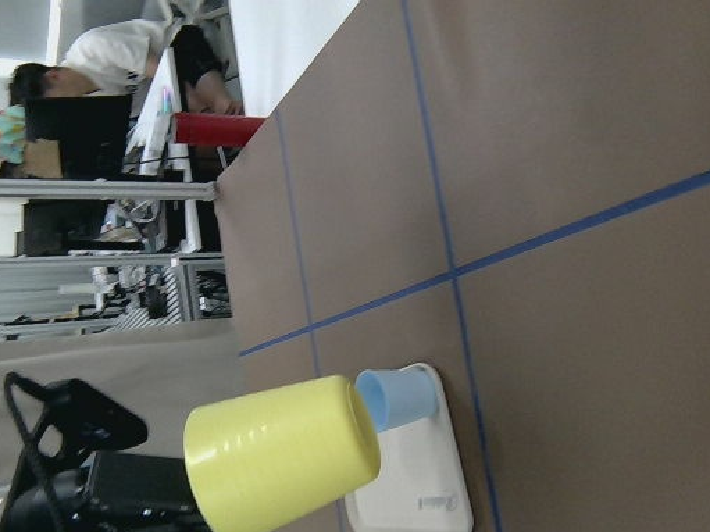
(1) the yellow cup @ <273, 454> how wide
Roughly is fine.
Solution: Edge to edge, the yellow cup @ <273, 454> spans 77 mm.
(2) Need the yellow cup @ <273, 454>'s length. Roughly is fine.
Solution: End to end, the yellow cup @ <273, 454> spans about 111 mm.
(3) I'd like the distance from the camera to the yellow cup @ <273, 454>. Roughly is fine.
Solution: The camera sees the yellow cup @ <273, 454> at a depth of 365 mm.
